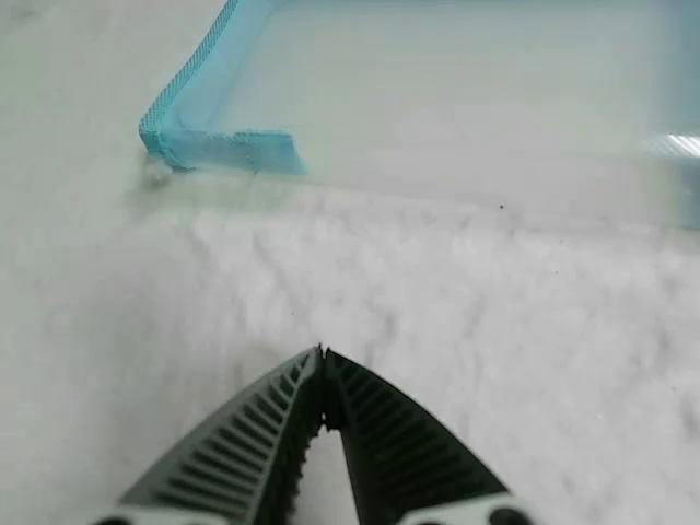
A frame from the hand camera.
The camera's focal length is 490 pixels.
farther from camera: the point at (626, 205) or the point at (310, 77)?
The point at (310, 77)
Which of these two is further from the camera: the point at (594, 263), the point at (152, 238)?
The point at (152, 238)
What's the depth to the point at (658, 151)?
18.7 centimeters
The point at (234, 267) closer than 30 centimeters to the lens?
Yes
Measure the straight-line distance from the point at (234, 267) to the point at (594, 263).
13.5 centimeters
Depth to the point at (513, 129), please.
20.6 centimeters
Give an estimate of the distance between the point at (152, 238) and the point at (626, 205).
19.1 centimeters
